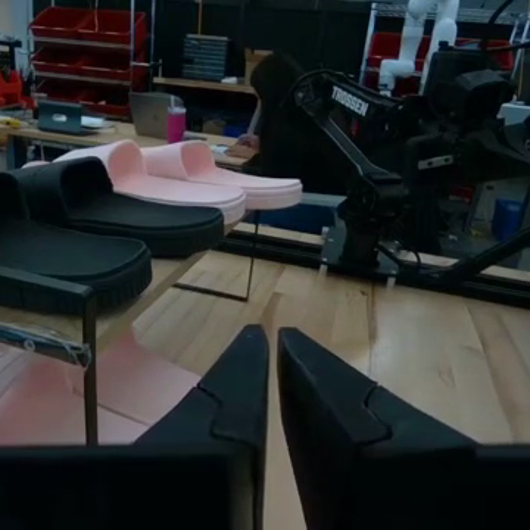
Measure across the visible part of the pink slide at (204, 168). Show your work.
Physical span ≈ 19.1 cm
Endpoints: (145, 147), (298, 201)
Span in the image = √((298 - 145)² + (201 - 147)²) = 162 px
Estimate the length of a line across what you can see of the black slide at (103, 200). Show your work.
Physical span ≈ 17.2 cm
Endpoints: (12, 172), (221, 237)
Span in the image = √((221 - 12)² + (237 - 172)²) = 219 px
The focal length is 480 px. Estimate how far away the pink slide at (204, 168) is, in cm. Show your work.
Distance from the camera = focal length × physical span / span in the image = 480 × 19.1 / 162 = 56.6 cm
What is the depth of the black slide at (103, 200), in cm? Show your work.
Distance from the camera = focal length × physical span / span in the image = 480 × 17.2 / 219 = 37.7 cm
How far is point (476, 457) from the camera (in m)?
0.036
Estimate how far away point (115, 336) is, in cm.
29.3
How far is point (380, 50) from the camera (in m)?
3.639
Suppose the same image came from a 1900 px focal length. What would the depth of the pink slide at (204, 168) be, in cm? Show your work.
Distance from the camera = focal length × physical span / span in the image = 1900 × 19.1 / 162 = 224.0 cm
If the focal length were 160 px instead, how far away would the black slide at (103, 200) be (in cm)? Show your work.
Distance from the camera = focal length × physical span / span in the image = 160 × 17.2 / 219 = 12.6 cm
